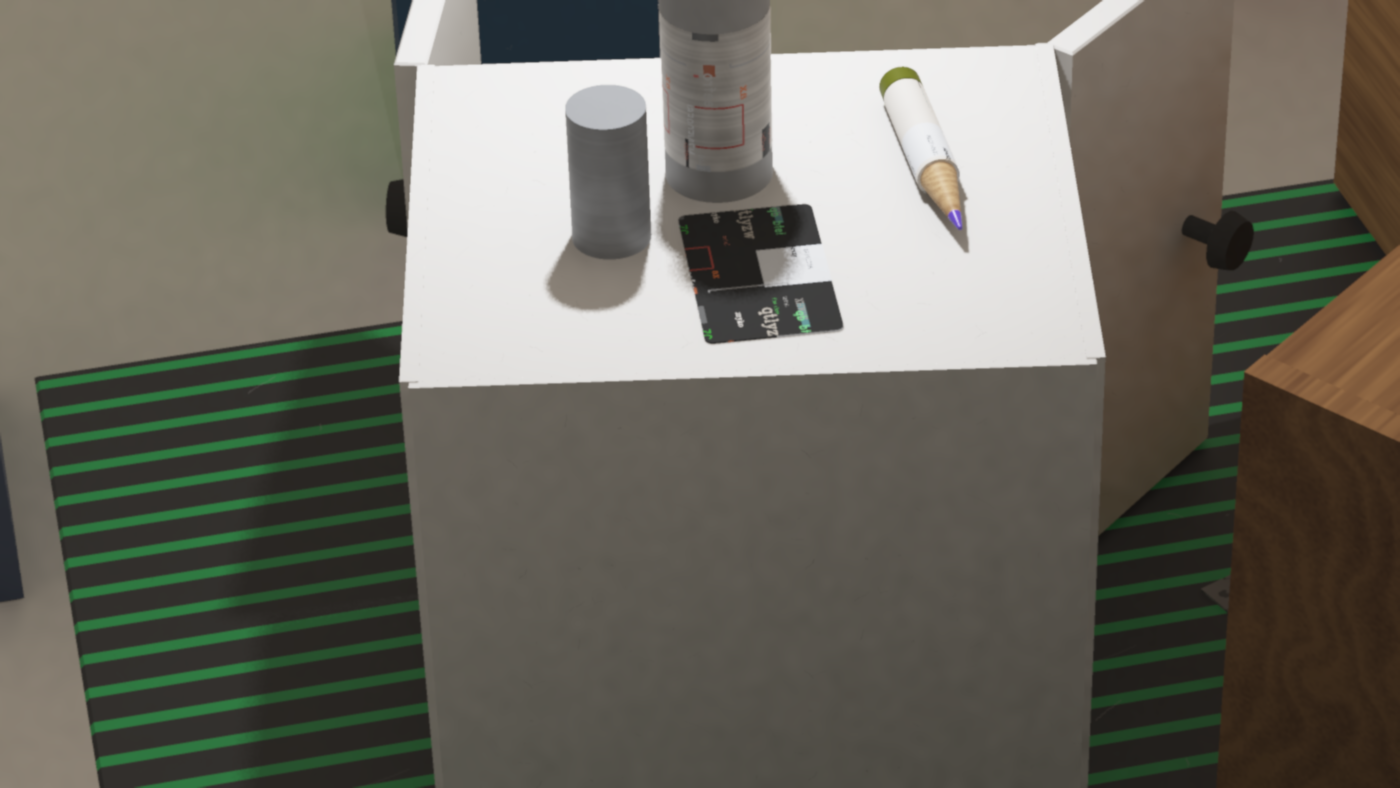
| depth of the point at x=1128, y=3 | 1.76 meters |
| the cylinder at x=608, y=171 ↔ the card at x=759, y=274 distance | 0.07 meters |
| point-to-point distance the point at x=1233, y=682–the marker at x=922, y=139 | 0.26 meters |
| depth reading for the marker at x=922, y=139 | 1.66 meters |
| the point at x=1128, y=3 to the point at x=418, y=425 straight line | 0.39 meters |
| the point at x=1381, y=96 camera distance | 2.07 meters |
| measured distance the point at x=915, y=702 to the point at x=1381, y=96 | 0.55 meters |
